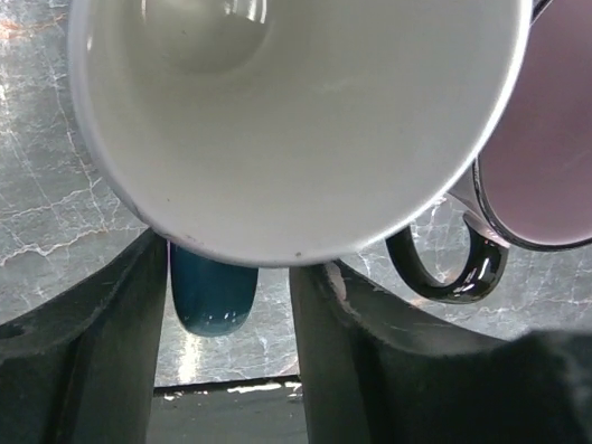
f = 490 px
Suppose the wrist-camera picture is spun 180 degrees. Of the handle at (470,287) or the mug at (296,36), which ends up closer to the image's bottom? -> the mug
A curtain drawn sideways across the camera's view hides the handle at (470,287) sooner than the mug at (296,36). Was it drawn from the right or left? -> right
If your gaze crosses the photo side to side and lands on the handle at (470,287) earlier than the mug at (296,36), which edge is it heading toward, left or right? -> left
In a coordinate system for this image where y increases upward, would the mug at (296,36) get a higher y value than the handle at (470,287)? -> yes
